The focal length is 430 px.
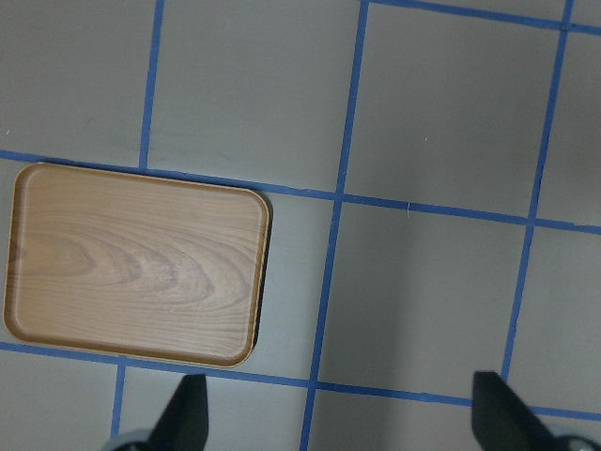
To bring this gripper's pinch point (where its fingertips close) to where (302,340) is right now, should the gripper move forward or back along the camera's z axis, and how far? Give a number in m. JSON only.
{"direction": "forward", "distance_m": 0.388}

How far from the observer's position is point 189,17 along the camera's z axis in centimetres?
52.0

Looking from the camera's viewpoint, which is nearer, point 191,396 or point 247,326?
point 191,396

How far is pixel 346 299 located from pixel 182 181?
24.9 centimetres

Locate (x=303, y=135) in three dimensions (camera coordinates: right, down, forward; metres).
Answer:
(-0.001, -0.109, 0.531)

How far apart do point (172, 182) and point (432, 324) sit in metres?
0.369

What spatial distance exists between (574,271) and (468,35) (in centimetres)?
32.1

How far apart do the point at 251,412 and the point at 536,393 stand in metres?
0.367

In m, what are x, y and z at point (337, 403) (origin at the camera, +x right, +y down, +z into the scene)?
(0.042, 0.228, 0.554)

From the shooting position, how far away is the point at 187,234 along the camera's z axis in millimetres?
535

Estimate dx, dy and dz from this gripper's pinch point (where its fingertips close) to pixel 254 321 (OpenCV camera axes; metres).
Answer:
(-0.074, 0.063, 0.383)

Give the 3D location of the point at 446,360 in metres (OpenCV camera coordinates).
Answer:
(0.180, 0.172, 0.552)

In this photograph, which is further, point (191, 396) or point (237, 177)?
point (237, 177)

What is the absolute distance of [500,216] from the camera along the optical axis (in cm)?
54.0

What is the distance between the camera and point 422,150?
0.533 meters

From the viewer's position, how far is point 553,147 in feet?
1.755

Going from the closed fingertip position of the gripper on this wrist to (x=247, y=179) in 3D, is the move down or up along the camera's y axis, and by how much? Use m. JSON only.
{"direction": "up", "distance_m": 0.113}

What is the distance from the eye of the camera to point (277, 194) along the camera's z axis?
0.535 metres

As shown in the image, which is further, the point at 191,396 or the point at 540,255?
the point at 540,255

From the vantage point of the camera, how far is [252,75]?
52.5 cm

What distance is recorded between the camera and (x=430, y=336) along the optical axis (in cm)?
54.9

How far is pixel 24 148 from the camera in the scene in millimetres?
527

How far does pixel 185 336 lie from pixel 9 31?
426 millimetres

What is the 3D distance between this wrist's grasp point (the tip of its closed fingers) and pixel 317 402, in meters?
0.428

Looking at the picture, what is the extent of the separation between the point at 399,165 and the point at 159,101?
0.303 meters
